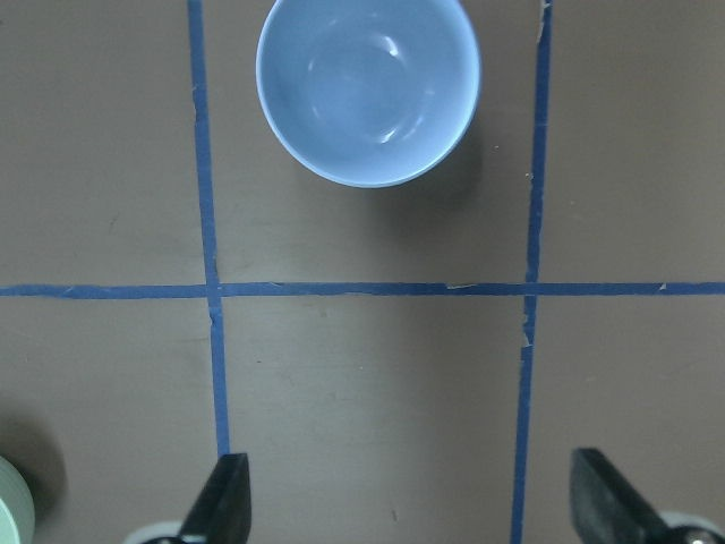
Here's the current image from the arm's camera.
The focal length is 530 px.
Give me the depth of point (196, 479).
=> It's roughly 428 millimeters from the lens.
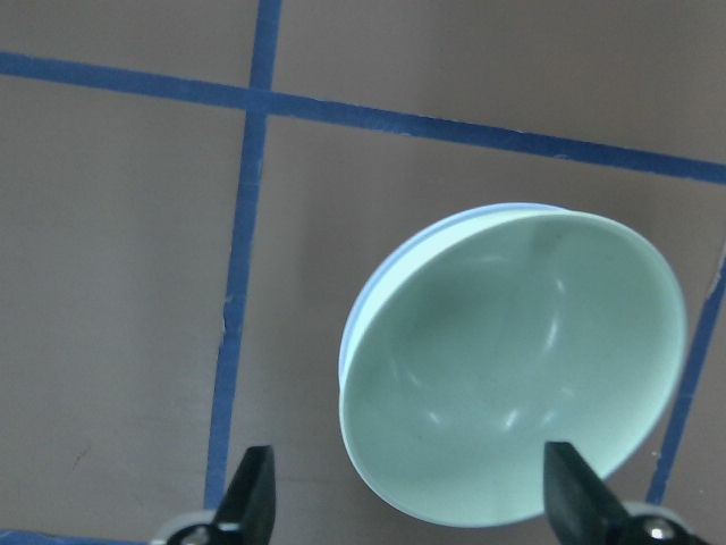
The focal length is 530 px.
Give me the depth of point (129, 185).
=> It's roughly 242 millimeters from the lens.
